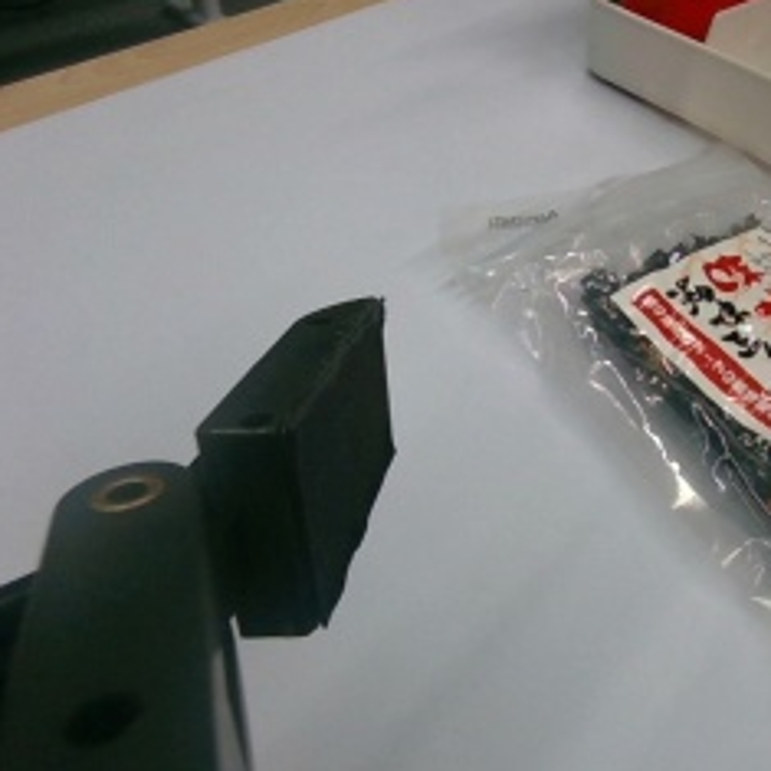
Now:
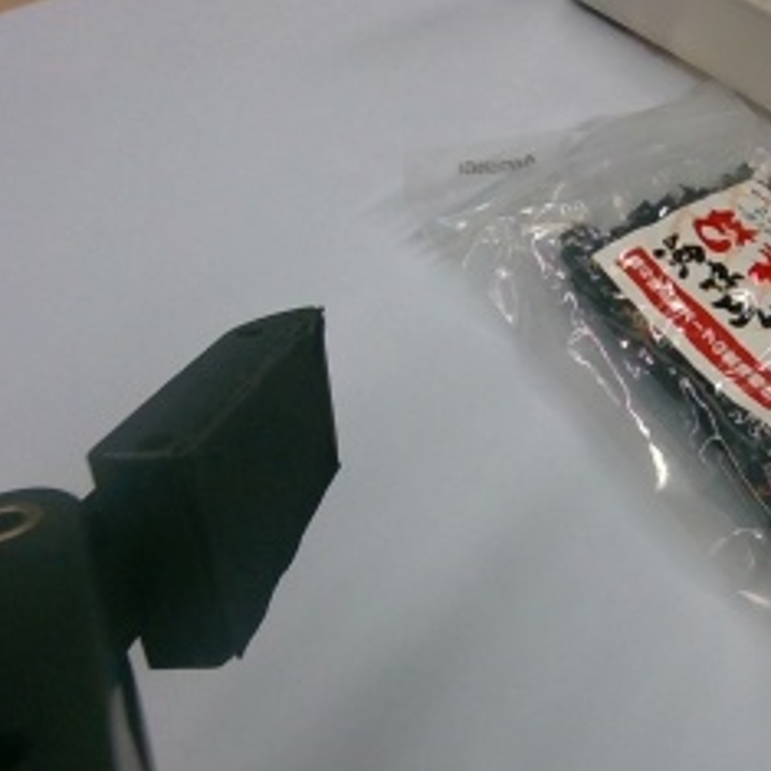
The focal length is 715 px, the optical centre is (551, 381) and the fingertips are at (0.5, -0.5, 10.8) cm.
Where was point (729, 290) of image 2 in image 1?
[737, 325]
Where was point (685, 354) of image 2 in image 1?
[697, 384]
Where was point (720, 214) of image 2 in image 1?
[728, 259]
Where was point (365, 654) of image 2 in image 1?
[411, 655]
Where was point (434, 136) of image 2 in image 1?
[465, 194]
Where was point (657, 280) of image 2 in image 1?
[670, 317]
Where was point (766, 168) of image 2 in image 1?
out of view
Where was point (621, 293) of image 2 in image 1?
[637, 329]
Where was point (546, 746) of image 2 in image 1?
[575, 738]
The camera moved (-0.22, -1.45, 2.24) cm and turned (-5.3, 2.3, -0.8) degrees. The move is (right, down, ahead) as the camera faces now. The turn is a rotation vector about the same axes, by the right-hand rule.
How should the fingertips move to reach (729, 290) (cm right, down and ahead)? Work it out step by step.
In image 1: (737, 325)
Lens distortion: small
Corrected for the turn = (737, 325) rotated by (5.3, -2.3, 0.8) degrees = (710, 261)
Shift in y = 261 - 290 = -29 px
Pixels from centre = 261 - 381 = -120 px
Depth = (focal length * move down - pixels from centre * move ahead) / shift = (715 * (-1.45) - (-120) * 2.24) / (-29) = (-1036.75 - (-268.8)) / (-29) = -767.95 / (-29) = 26.5 cm
Right of the camera = (x - centre x) * depth / focal length = (729 - 551) * 26.5 / 715 = 6.6 cm
Down from the camera = (y - centre y) * depth / focal length = (290 - 381) * 26.5 / 715 = -3.4 cm
Offset = (right, down, depth) - fingertips = (6.6, -3.4, 26.5) - (0.5, -0.5, 10.8) = (6.1, -2.9, 15.7) cm
Is that point where the fingertips would close? no
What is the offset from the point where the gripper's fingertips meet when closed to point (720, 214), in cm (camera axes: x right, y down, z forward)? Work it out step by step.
In image 1: (728, 259)
Lens distortion: small
Corrected for the turn = (728, 259) rotated by (5.3, -2.3, 0.8) degrees = (703, 193)
Shift in y = 193 - 214 = -21 px
Pixels from centre = 193 - 381 = -188 px
Depth = (focal length * move down - pixels from centre * move ahead) / shift = (715 * (-1.45) - (-188) * 2.24) / (-21) = (-1036.75 - (-421.12)) / (-21) = -615.63 / (-21) = 29.3 cm
Right of the camera = (x - centre x) * depth / focal length = (720 - 551) * 29.3 / 715 = 6.9 cm
Down from the camera = (y - centre y) * depth / focal length = (214 - 381) * 29.3 / 715 = -6.8 cm
Offset = (right, down, depth) - fingertips = (6.9, -6.8, 29.3) - (0.5, -0.5, 10.8) = (6.4, -6.3, 18.5) cm
Is that point where the fingertips would close? no
